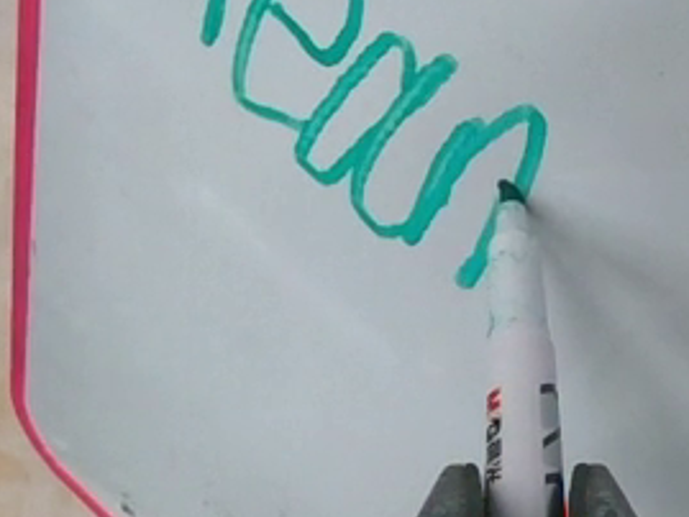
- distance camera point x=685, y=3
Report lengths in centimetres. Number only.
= 14.2
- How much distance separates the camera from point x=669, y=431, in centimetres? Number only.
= 18.5
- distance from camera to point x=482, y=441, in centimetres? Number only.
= 21.7
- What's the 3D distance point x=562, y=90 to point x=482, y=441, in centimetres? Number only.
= 8.1
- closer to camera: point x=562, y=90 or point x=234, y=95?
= point x=562, y=90
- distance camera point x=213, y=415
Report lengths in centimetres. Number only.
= 28.7
